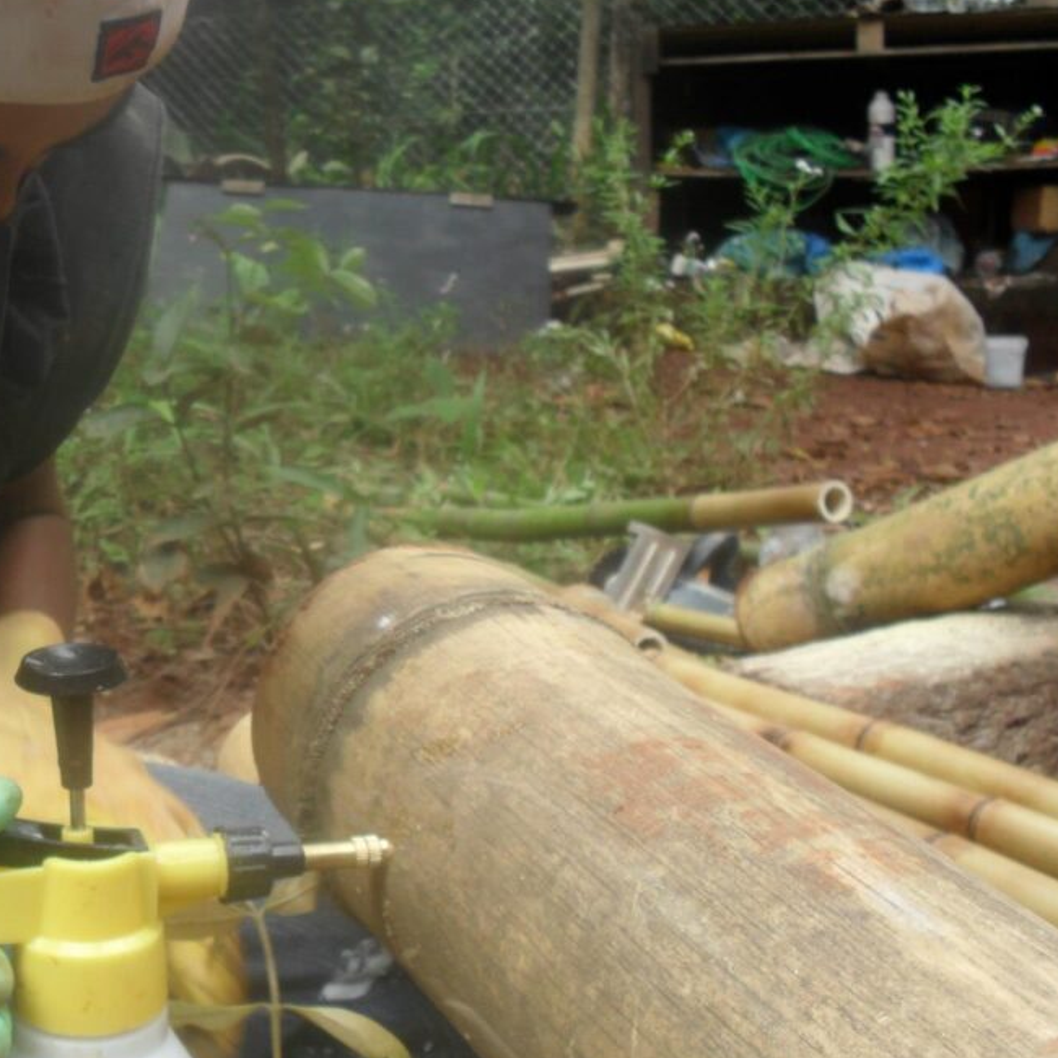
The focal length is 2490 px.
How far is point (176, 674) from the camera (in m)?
3.852
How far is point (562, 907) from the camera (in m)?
2.441
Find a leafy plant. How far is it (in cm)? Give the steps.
Position in the image: (925, 170)
Edge pixels: (842, 256), (985, 103)
Span in pixels = √((985 − 842)² + (256 − 103)²) = 209 px
Physical span ≈ 41.6 cm
Depth = focal length × physical span / span in pixels = 2490 × 41.6 / 209 = 495.6 cm
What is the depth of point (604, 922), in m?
2.415
